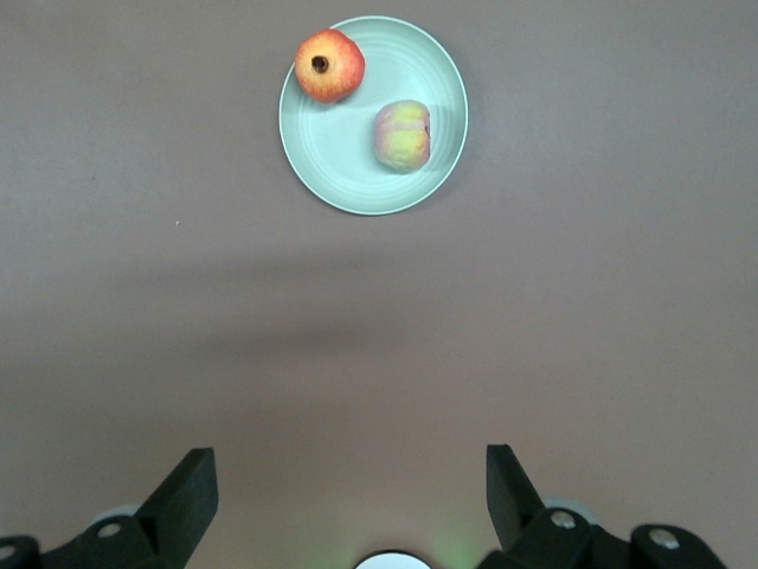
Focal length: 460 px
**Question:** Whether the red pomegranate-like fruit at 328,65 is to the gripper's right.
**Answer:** no

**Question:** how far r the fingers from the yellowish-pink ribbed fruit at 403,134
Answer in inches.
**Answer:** 16.0 in

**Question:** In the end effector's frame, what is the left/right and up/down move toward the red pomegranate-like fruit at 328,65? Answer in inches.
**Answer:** left: 1.6 in and up: 9.8 in

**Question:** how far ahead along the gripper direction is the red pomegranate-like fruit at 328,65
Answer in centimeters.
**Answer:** 33.8 cm

